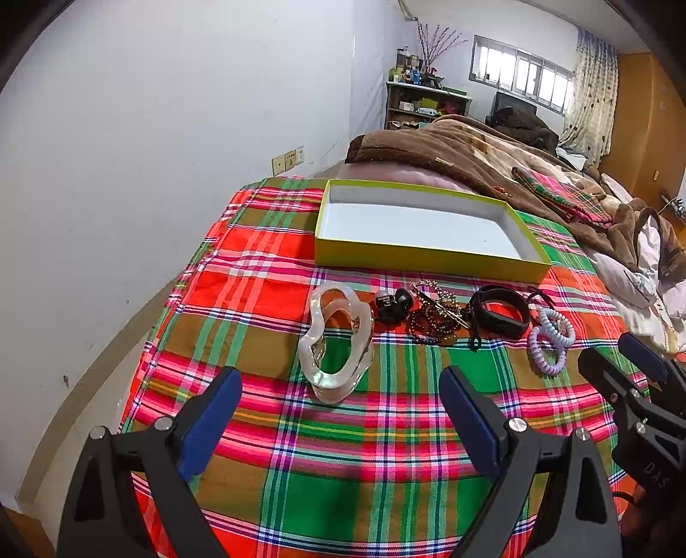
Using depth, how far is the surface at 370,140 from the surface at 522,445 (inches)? approx 24.8 inches
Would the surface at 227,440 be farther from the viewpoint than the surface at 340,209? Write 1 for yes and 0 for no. 0
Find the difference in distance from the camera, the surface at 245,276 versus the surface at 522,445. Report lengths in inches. The surface at 245,276 is 7.6 inches farther back.
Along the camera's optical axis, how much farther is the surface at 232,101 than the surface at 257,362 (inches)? About 21.1 inches.
